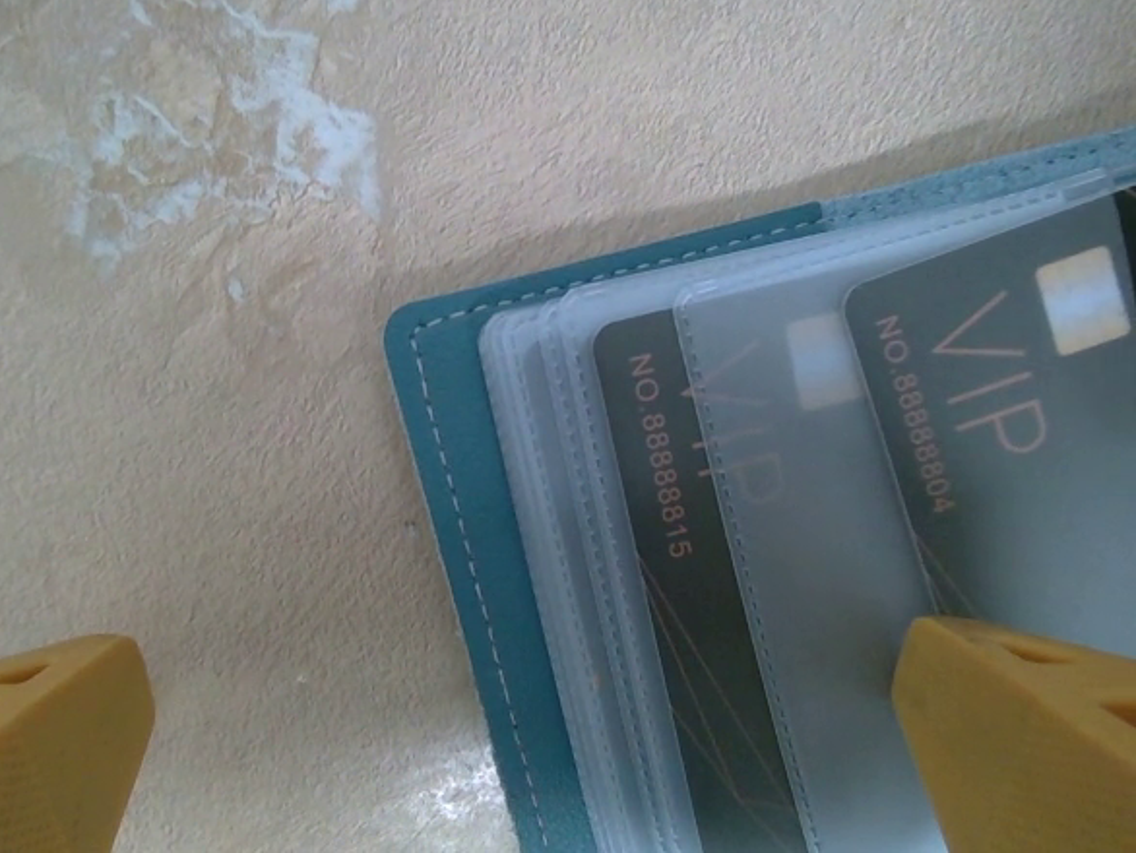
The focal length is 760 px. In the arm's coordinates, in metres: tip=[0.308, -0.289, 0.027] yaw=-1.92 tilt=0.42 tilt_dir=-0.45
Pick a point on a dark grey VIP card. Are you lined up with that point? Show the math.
Dark grey VIP card: at (995, 347)
Where the gripper would land: (512, 644)
Gap right in the picture: about 0.057 m
Gap up in the picture: about 0.039 m
Picture right, in the arm's axes = (cos(yaw), sin(yaw)) = (cos(-1.92), sin(-1.92)) = (-0.342, -0.940)
Picture up, in the arm's axes = (-sin(yaw), cos(yaw)) = (0.940, -0.342)
Move = gap right * picture right + gap up * picture up = 0.057 * (-0.342, -0.940) + 0.039 * (0.940, -0.342) = (0.017, -0.067) m
New position = tip + move = (0.308, -0.289) + (0.017, -0.067) = (0.325, -0.356) m
Distance to move = sqrt(0.017^2 + (-0.067)^2) = 0.069 m
Lined up (within 0.02 m)? 0.069 >= 0.02, so no
